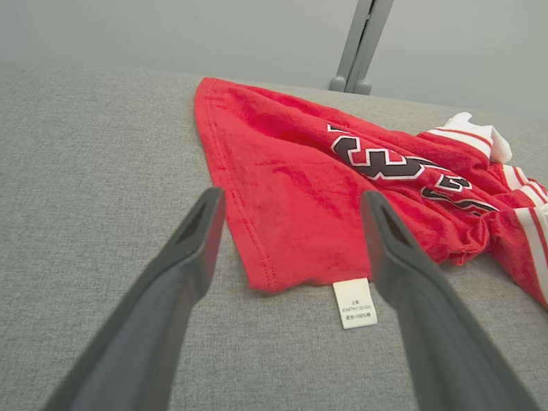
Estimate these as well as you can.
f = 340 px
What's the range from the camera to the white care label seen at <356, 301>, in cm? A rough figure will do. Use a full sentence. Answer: The z-distance from the camera to the white care label seen at <356, 301> is 23 cm.
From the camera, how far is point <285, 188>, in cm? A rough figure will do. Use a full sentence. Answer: Looking through the camera, point <285, 188> is about 28 cm away.
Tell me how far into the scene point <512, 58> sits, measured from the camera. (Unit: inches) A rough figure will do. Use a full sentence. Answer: In camera coordinates, point <512, 58> has a depth of 31 in.
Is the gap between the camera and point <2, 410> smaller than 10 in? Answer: Yes.
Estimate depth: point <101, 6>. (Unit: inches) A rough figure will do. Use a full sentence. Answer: Point <101, 6> sits 26 in from the camera.
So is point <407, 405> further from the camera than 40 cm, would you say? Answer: No.
